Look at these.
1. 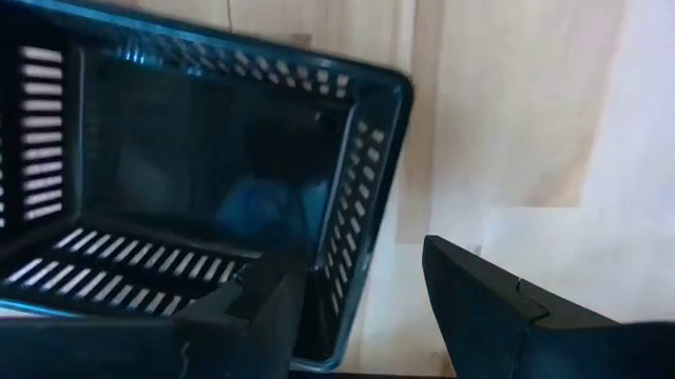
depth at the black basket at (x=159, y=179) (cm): 17
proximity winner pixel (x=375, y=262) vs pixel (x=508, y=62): pixel (x=508, y=62)
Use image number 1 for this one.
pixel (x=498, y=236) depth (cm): 18
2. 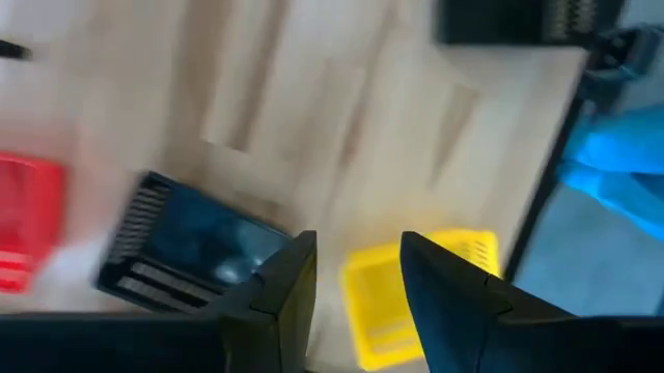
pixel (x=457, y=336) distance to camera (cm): 7
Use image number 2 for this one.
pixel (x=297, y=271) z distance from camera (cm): 7
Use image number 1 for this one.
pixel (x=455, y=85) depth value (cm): 16
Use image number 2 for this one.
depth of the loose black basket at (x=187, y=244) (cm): 33
